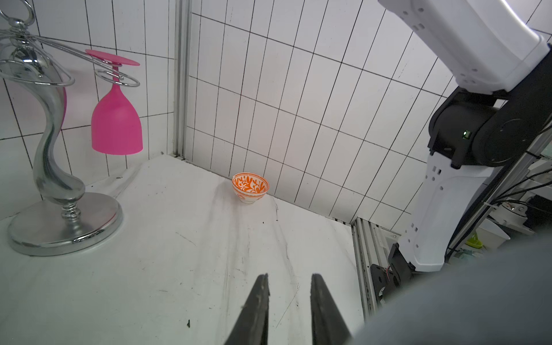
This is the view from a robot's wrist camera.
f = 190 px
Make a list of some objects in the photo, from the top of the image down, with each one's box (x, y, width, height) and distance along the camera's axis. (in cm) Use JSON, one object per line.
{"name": "pink plastic wine glass", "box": [85, 49, 58, 106], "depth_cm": 37.3}
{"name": "orange patterned bowl", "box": [232, 172, 37, 32], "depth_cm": 62.4}

